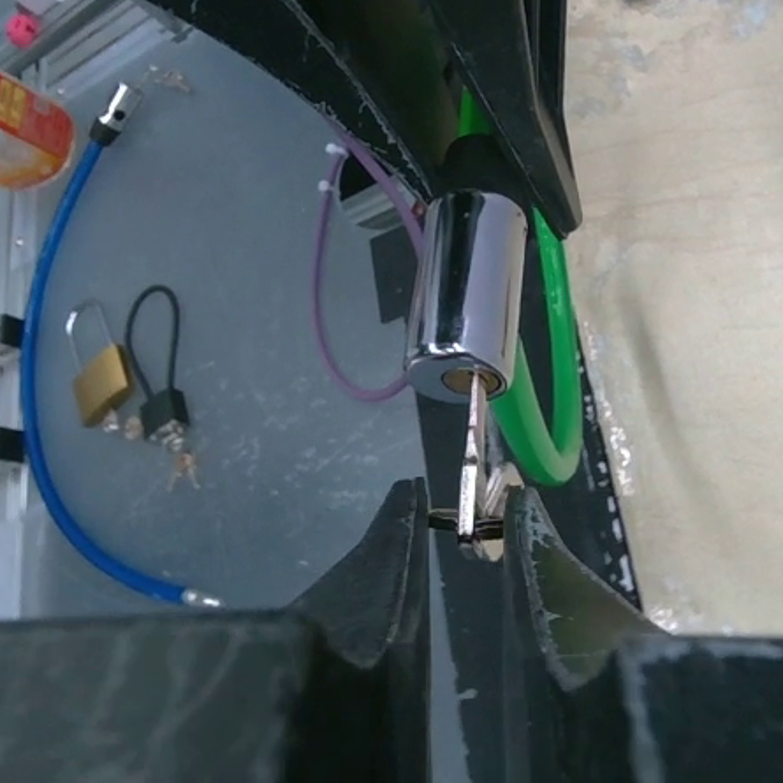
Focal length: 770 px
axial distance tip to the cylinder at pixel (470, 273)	3.1cm.
